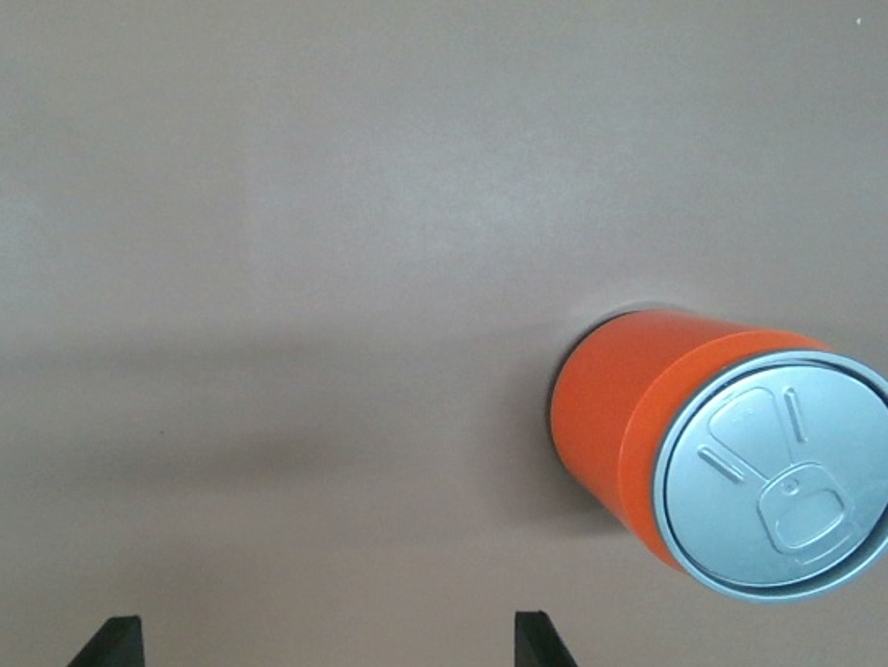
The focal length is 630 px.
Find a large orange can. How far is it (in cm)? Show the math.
Position in the image: (731, 440)
Opposite edges: (699, 580), (747, 325)
Apparent size = √((747 - 699)² + (580 - 325)²) = 259 px
Real size ≈ 16.8 cm
Depth = focal length × real size / apparent size = 630 × 16.8 / 259 = 40.9 cm
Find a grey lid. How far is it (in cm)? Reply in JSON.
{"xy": [770, 480], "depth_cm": 38.6}
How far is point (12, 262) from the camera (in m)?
0.556
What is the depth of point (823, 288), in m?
0.562
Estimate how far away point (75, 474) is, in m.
0.597
